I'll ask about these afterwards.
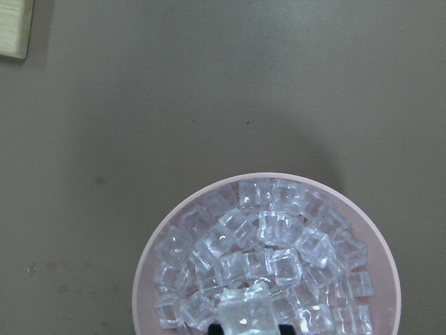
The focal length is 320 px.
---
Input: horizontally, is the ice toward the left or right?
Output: Right
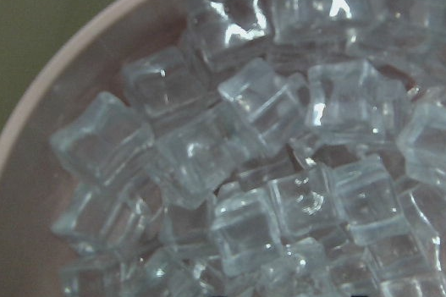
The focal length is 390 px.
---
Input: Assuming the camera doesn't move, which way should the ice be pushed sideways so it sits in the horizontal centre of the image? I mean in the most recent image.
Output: Right
